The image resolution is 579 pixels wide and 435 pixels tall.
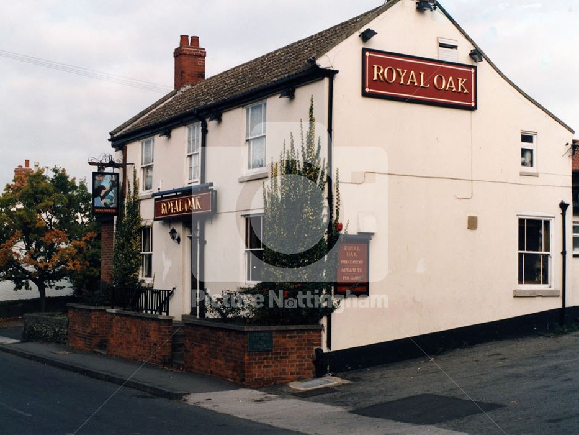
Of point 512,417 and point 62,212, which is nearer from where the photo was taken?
point 512,417

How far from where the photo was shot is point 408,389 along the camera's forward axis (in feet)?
40.7

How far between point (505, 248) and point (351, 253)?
4.65 m

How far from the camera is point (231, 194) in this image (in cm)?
1713

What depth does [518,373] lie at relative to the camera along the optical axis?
12857 millimetres

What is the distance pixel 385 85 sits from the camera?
15.3 meters

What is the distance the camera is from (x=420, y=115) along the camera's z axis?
15756 millimetres

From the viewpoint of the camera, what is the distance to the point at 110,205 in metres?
22.0

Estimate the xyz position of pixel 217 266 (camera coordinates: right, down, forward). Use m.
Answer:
(-1.84, 1.26, 17.53)

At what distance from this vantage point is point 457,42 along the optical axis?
54.0 feet

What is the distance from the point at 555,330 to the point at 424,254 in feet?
14.6

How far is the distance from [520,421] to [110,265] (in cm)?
1677

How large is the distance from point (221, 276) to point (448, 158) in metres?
6.28

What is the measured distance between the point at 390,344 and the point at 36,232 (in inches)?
785

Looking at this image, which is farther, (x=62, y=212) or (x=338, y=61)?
(x=62, y=212)

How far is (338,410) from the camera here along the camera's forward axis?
1130cm

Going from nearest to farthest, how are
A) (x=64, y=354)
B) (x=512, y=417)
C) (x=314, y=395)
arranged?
(x=512, y=417), (x=314, y=395), (x=64, y=354)

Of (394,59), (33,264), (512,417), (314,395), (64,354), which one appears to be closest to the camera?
(512,417)

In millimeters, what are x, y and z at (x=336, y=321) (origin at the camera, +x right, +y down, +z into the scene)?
(983, 2166, 14257)

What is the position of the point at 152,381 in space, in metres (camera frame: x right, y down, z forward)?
(-2.83, 3.37, 14.10)

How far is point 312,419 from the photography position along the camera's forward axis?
35.2ft

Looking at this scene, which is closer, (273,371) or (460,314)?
(273,371)

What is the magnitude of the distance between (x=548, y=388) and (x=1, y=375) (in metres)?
11.5
